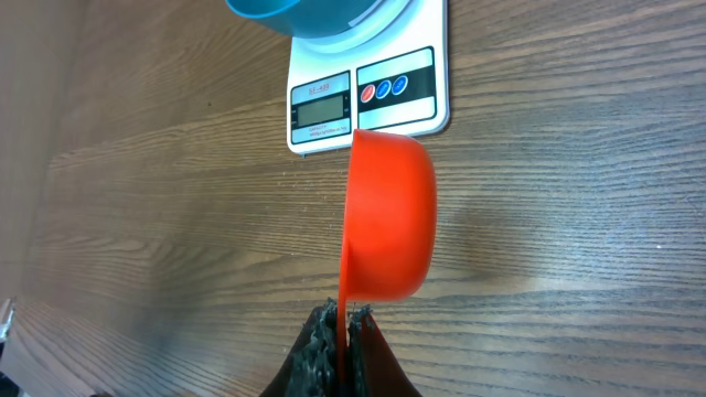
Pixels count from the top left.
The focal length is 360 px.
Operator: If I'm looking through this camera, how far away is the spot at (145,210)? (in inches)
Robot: 19.4 inches
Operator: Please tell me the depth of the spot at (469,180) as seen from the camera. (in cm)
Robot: 25.1 centimeters
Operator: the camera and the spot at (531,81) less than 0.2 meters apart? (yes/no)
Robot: No
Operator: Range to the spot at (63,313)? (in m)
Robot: 0.573 meters
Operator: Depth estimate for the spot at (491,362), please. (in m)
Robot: 0.222 meters
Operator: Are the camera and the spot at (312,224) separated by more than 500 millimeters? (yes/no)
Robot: No
